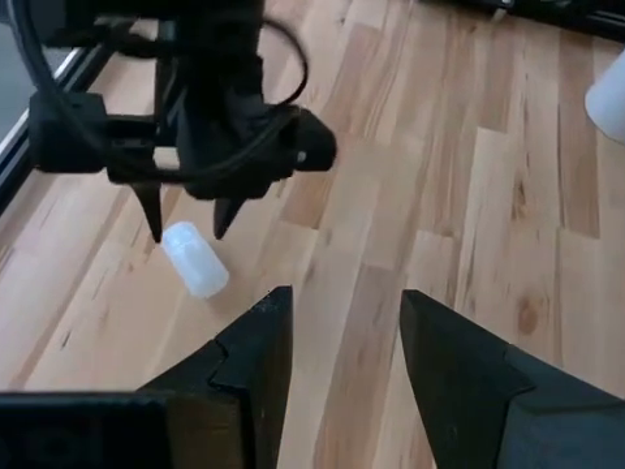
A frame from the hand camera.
Work out how far point (422, 222) is from the camera's viewpoint. [inches] Leave out the unit. Answer: 16.4
Between point (227, 344) and point (402, 128), which is further from where the shot was taken? Answer: point (402, 128)
How far is point (587, 315) located from point (402, 128) in inches? Leave out the unit. Answer: 10.3
